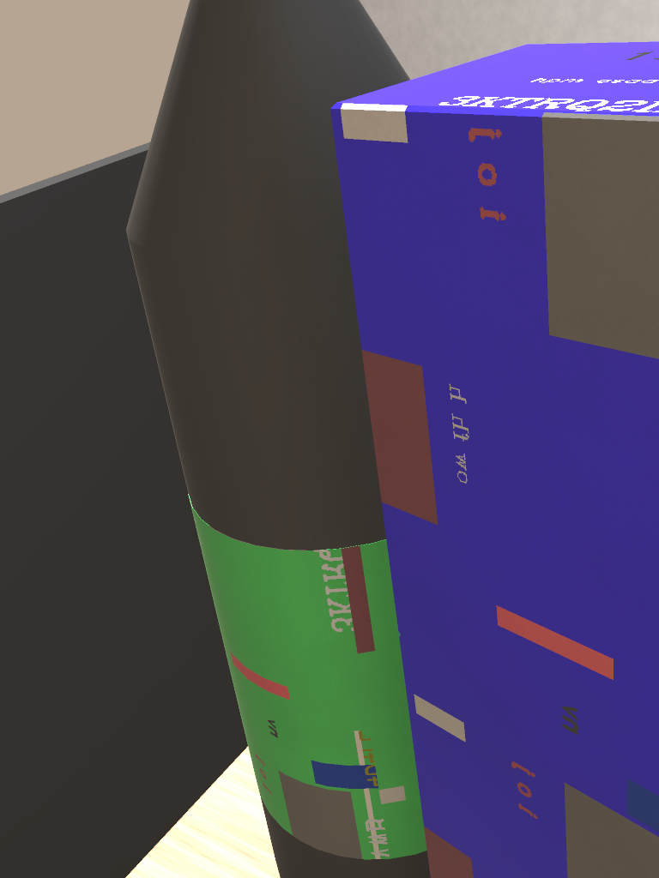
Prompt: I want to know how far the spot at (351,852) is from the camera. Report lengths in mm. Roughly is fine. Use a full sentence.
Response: The spot at (351,852) appears at a camera distance of 301 millimetres.

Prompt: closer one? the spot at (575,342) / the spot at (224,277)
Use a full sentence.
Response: In the depth comparison of the spot at (575,342) and the spot at (224,277), the closer one is the spot at (575,342).

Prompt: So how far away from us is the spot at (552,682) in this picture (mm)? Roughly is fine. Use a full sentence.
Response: Looking through the camera, the spot at (552,682) is about 192 millimetres away.

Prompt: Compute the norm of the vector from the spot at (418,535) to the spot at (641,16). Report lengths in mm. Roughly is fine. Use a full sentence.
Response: The distance from the spot at (418,535) to the spot at (641,16) is 4002 millimetres.

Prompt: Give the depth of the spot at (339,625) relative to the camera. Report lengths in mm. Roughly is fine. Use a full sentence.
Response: The spot at (339,625) is at a depth of 259 millimetres.

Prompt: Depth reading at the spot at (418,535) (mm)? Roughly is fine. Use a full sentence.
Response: The distance between the lens and the spot at (418,535) is 203 millimetres.

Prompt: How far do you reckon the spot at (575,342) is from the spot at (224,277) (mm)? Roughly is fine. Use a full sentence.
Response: The spot at (224,277) lies at a distance from the spot at (575,342) of about 91 millimetres.

